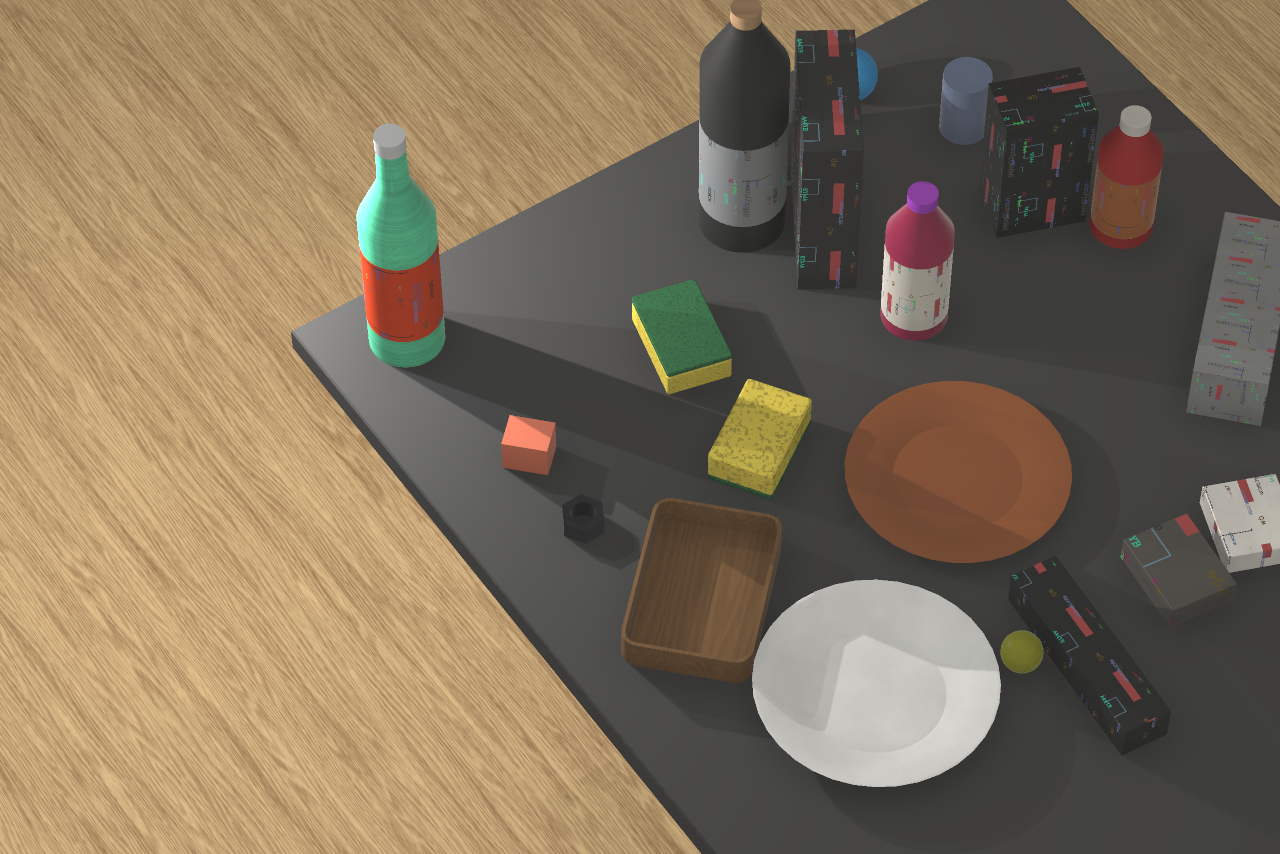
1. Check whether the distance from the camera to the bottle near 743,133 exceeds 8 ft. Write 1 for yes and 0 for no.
1
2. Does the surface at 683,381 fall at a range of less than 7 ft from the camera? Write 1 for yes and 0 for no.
0
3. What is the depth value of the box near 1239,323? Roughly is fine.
13 ft.
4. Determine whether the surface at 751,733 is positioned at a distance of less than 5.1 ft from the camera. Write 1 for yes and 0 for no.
0
